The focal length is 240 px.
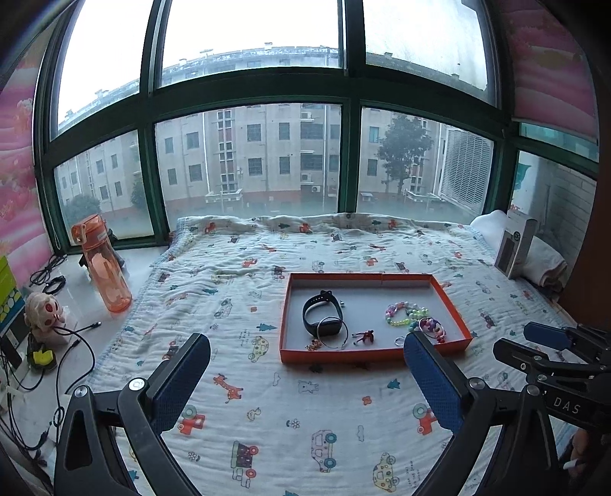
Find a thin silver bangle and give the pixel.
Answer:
(334, 338)

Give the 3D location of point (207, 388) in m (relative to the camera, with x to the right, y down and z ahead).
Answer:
(-0.133, 0.167, 0.266)

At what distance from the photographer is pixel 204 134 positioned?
564 mm

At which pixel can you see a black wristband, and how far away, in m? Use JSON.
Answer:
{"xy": [320, 311], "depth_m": 0.408}

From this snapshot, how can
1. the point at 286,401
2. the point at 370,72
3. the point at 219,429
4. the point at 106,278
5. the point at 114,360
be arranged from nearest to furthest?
1. the point at 219,429
2. the point at 286,401
3. the point at 114,360
4. the point at 106,278
5. the point at 370,72

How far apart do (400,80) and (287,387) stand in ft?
2.515

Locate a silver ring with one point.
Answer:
[399, 340]

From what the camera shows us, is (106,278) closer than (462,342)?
No

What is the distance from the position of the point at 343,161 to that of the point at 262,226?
305 mm

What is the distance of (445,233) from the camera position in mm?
695

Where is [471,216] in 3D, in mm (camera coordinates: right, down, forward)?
(662, -196, 754)

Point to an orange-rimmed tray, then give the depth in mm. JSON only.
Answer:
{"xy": [374, 355], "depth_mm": 299}

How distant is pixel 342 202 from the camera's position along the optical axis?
0.683 m

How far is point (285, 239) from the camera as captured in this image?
2.100 ft

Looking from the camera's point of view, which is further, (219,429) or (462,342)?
(462,342)

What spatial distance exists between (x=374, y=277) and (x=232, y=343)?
0.295 metres

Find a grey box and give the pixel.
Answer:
(516, 245)

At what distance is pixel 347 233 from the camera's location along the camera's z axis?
0.658 m

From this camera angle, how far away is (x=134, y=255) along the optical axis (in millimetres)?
630

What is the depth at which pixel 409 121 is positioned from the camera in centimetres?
57.5

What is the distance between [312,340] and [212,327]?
17.1cm

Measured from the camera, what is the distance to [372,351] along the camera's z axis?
0.293m

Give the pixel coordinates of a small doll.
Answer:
(45, 312)
